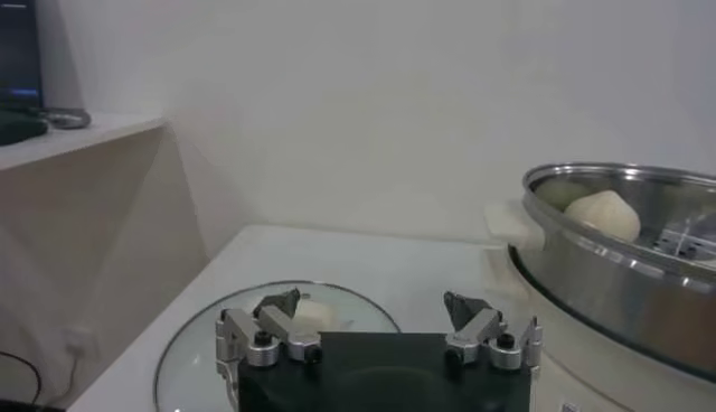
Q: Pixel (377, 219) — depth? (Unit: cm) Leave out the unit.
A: 73.2
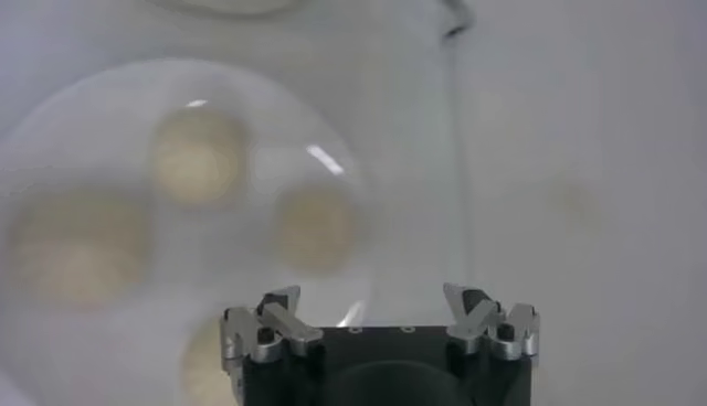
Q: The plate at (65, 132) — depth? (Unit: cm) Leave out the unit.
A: 28.6
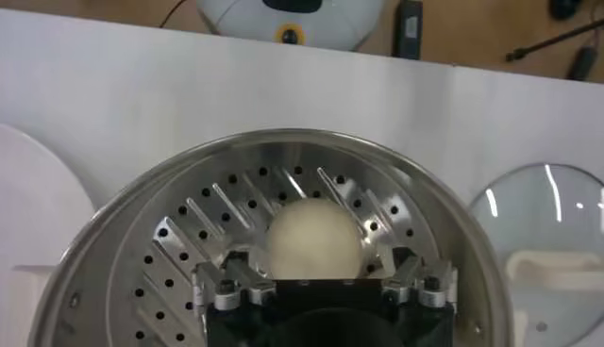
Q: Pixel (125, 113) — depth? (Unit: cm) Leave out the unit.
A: 36.1
